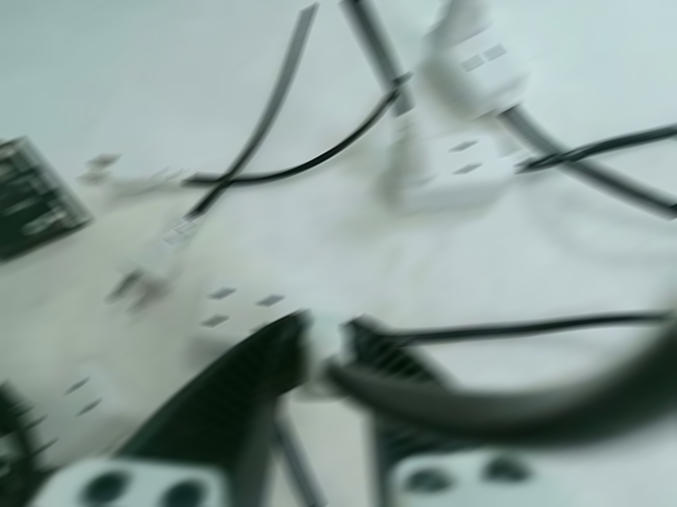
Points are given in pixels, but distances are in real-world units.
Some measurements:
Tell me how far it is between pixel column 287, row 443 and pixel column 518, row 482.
About 14.3 centimetres apart.
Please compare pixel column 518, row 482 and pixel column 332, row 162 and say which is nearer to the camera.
Should be pixel column 518, row 482.
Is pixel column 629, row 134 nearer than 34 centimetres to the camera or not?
Yes
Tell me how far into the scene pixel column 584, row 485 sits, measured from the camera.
Estimated at 18.3 centimetres.
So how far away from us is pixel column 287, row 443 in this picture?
It's about 20.0 centimetres away.
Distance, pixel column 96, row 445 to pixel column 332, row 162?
I'd say 16.8 centimetres.
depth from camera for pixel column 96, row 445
Depth: 20.5 centimetres.
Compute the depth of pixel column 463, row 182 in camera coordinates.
Close to 21.9 centimetres.
